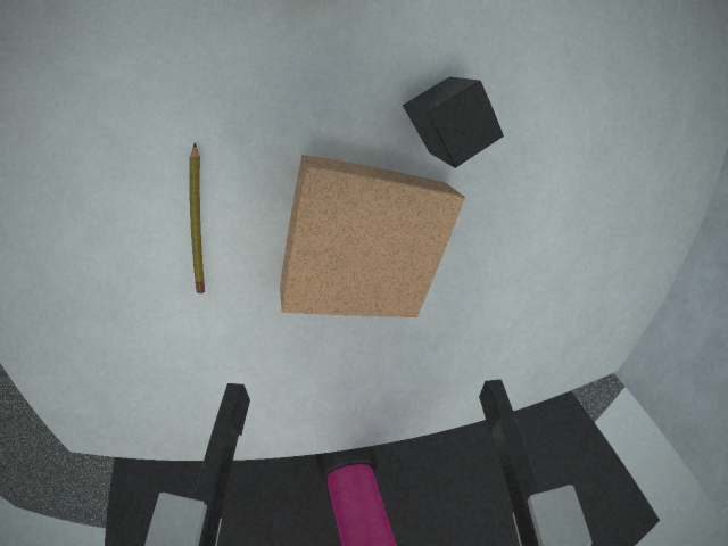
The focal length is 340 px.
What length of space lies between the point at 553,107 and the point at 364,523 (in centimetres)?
50.6

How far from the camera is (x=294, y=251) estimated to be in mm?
212

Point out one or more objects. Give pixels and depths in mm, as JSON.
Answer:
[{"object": "pen", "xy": [196, 217], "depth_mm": 206}, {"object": "box", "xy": [364, 239], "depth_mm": 220}, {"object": "block", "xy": [454, 120], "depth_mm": 179}]

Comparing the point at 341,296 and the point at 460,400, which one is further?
the point at 460,400

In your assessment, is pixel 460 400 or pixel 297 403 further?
pixel 460 400

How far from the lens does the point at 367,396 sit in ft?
1.225

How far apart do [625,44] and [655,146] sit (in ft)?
0.473

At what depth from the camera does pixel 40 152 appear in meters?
0.147

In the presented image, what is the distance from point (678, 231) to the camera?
39.4cm

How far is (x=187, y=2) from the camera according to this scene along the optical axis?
13.4cm

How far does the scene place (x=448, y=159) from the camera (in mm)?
198

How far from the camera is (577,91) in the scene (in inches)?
8.87

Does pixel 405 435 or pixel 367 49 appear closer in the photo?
pixel 367 49

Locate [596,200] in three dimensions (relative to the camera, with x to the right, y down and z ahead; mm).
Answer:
(253, -78, 301)

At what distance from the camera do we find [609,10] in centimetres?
18.2

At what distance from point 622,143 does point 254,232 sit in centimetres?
37.3

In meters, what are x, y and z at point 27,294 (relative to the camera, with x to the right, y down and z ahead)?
(-0.300, 0.019, 0.194)

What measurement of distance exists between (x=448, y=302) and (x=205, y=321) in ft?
0.735
